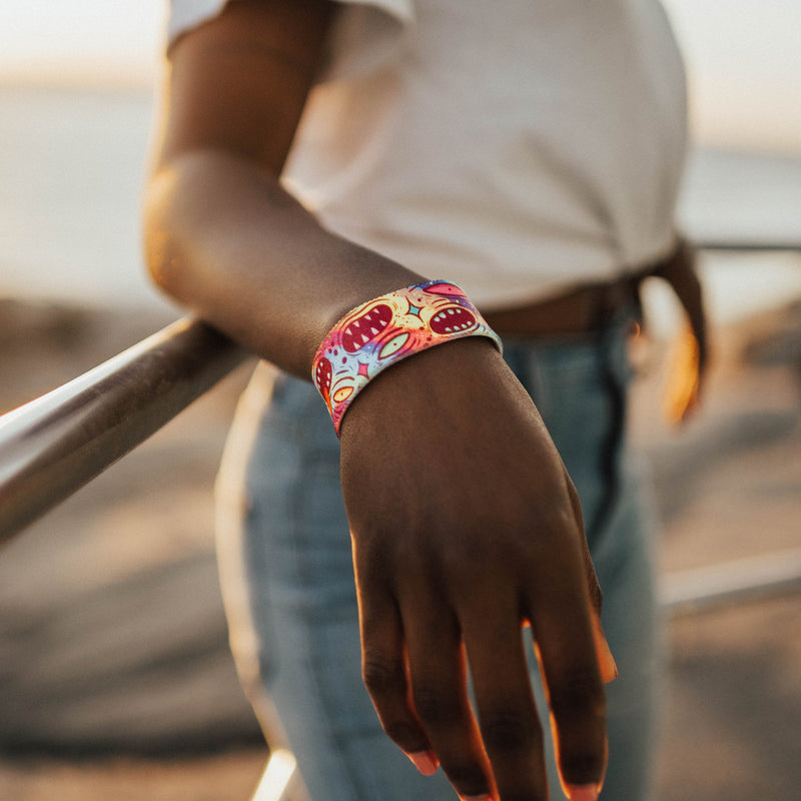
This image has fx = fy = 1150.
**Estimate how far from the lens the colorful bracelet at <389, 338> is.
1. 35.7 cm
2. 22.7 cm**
1

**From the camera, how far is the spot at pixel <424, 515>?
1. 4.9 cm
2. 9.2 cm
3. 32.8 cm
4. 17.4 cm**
3

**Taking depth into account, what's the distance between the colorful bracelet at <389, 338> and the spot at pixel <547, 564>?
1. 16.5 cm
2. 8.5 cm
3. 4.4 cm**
2

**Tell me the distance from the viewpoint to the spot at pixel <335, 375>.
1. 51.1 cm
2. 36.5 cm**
2

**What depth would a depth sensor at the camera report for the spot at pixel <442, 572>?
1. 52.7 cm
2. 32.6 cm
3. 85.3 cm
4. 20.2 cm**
2

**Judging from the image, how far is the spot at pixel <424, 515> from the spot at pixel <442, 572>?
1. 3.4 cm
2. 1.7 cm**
2

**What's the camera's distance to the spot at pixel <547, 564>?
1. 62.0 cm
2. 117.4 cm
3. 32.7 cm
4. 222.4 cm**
3

